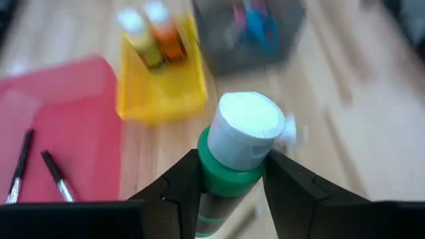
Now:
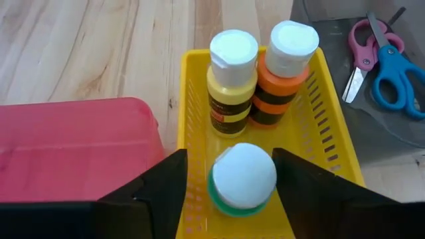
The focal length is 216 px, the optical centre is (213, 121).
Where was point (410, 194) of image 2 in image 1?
[258, 90]
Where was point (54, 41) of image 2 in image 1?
[65, 47]
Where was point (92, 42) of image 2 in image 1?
[87, 43]
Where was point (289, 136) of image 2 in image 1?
[194, 72]
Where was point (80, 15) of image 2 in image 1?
[79, 30]
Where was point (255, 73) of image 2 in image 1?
[149, 34]
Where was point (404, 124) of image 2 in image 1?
[261, 54]
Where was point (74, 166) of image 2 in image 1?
[81, 107]
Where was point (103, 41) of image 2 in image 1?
[93, 42]
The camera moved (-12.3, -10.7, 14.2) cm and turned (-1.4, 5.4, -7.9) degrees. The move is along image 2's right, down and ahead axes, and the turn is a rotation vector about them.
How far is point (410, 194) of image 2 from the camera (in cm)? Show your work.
Same point in image 1: (258, 90)
Lens distortion: small
Without the rotation = (258, 90) rotated by (1.4, -5.4, 7.9) degrees = (241, 90)
Shift in x = 241 - 410 = -169 px
Pixels from centre = 241 - 213 = 28 px
Depth = (focal length * move right - pixels from centre * move ahead) / shift = (216 * (-12.3) - 28 * 14.2) / (-169) = (-2656.8 - 397.6) / (-169) = -3054.4 / (-169) = 18.1 cm
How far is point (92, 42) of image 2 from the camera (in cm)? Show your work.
Same point in image 1: (87, 43)
Lens distortion: small
Without the rotation = (87, 43) rotated by (1.4, -5.4, 7.9) degrees = (70, 13)
Shift in y = 13 - 42 = -29 px
Pixels from centre = 13 - 121 = -108 px
Depth = (focal length * move down - pixels from centre * move ahead) / shift = (216 * (-10.7) - (-108) * 14.2) / (-29) = (-2311.2 - (-1533.6)) / (-29) = -777.6 / (-29) = 26.8 cm
